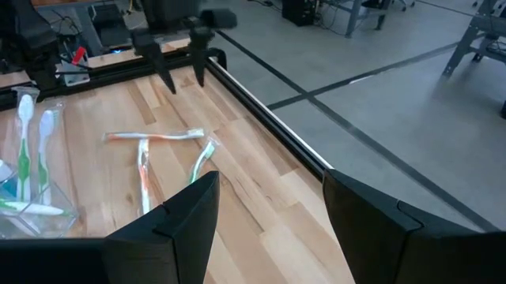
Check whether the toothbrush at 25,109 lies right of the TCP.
no

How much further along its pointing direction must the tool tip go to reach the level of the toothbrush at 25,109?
approx. 208 mm

